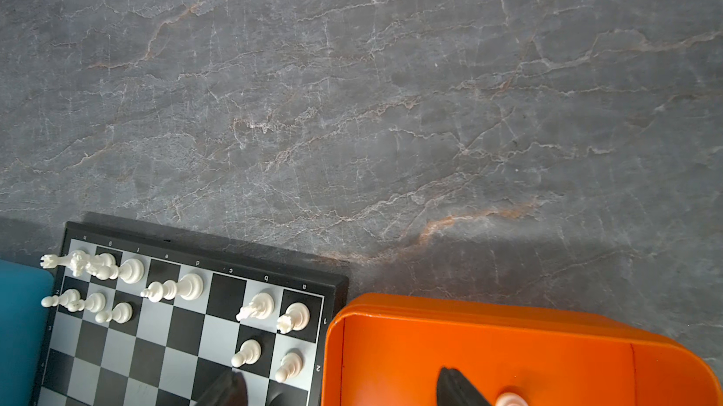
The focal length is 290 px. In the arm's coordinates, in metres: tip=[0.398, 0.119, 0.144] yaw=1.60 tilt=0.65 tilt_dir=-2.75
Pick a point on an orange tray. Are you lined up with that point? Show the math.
Orange tray: pixel (622, 396)
Where the gripper would land, going straight down: (381, 313)
Offset right in the image ≈ 0.146 m
Offset up in the image ≈ -0.041 m
Image right, in the arm's axes = (cos(yaw), sin(yaw)) = (cos(1.60), sin(1.60)) = (-0.029, 1.000)
Image up, in the arm's axes = (-sin(yaw), cos(yaw)) = (-1.000, -0.029)
Move = offset right × image right + offset up × image up = 0.146 × (-0.029, 1.000) + (-0.041) × (-1.000, -0.029) = (0.037, 0.147) m
Goal = tip + move = (0.398, 0.119) + (0.037, 0.147) = (0.435, 0.266) m
Length of the move = √(0.037² + 0.147²) = 0.152 m
Lined up (within 0.02 m)? 0.152 ≥ 0.02, so no
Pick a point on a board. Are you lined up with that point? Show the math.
Board: pixel (122, 377)
Where the gripper would land, going straight down: (381, 313)
Offset right in the image ≈ -0.220 m
Offset up in the image ≈ -0.056 m
Image right, in the arm's axes = (cos(yaw), sin(yaw)) = (cos(1.60), sin(1.60)) = (-0.029, 1.000)
Image up, in the arm's axes = (-sin(yaw), cos(yaw)) = (-1.000, -0.029)
Move = offset right × image right + offset up × image up = -0.220 × (-0.029, 1.000) + (-0.056) × (-1.000, -0.029) = (0.062, -0.218) m
Goal = tip + move = (0.398, 0.119) + (0.062, -0.218) = (0.460, -0.099) m
Length of the move = √(0.062² + (-0.218)²) = 0.227 m
Lined up (within 0.02 m)? 0.227 ≥ 0.02, so no
